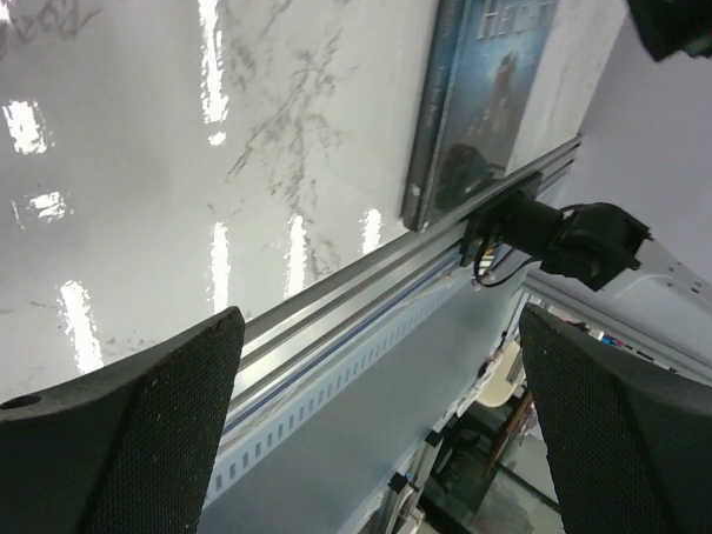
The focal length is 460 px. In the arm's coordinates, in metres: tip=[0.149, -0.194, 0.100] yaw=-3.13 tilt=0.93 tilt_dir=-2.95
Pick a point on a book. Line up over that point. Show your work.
Book: pixel (496, 13)
Where the gripper would land: (198, 206)
Gap right in the picture ≈ 0.203 m
Gap up in the picture ≈ 0.036 m
Picture right, in the arm's axes = (cos(yaw), sin(yaw)) = (cos(-3.13), sin(-3.13)) = (-1.000, -0.012)
Picture up, in the arm's axes = (-sin(yaw), cos(yaw)) = (0.012, -1.000)
Move = gap right × picture right + gap up × picture up = 0.203 × (-1.000, -0.012) + 0.036 × (0.012, -1.000) = (-0.203, -0.038) m
New position = tip + move = (0.149, -0.194) + (-0.203, -0.038) = (-0.054, -0.232) m
Length of the move = √((-0.203)² + (-0.038)²) = 0.207 m
Lined up before moving (within 0.02 m)? 0.207 ≥ 0.02, so no
